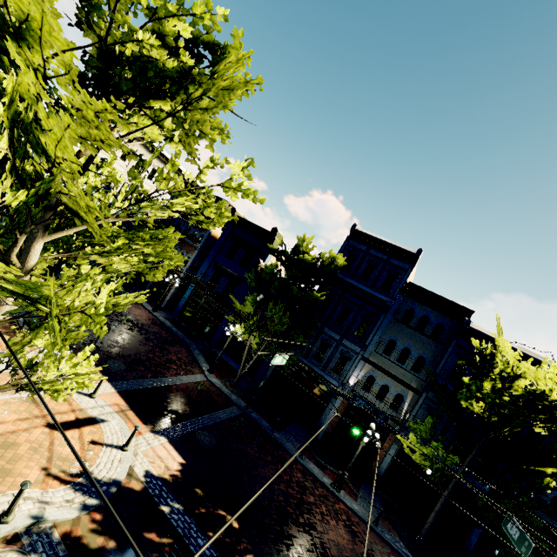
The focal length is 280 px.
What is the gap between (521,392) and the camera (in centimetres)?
1037

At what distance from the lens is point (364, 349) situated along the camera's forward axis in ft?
62.9

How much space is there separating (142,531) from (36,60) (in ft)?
32.7

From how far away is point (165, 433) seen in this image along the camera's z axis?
11125 millimetres

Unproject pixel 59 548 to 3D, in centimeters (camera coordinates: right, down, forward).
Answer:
(-475, 586, 604)

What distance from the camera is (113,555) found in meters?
6.46

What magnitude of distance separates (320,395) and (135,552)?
19.0m

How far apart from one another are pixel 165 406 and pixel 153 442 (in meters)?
2.47

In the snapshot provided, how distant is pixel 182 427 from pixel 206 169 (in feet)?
37.6

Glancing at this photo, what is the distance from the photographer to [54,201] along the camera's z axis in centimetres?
437

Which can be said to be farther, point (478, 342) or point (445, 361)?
point (445, 361)

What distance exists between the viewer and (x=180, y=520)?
8.16m

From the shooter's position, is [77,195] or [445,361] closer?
[77,195]

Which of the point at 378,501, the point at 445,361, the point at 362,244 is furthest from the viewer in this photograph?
the point at 362,244

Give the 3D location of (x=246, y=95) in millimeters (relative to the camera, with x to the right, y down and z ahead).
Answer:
(-507, -2924, 4445)

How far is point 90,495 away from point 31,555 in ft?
5.47

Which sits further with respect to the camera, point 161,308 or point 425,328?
point 161,308

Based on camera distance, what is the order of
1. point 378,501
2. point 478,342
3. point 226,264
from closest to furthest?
point 478,342 → point 378,501 → point 226,264

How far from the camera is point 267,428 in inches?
625

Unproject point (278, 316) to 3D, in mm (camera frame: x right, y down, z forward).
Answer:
(-27, 2334, 17172)

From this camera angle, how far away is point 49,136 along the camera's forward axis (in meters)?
2.87

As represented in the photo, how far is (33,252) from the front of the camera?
14.8ft

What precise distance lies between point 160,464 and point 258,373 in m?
11.9
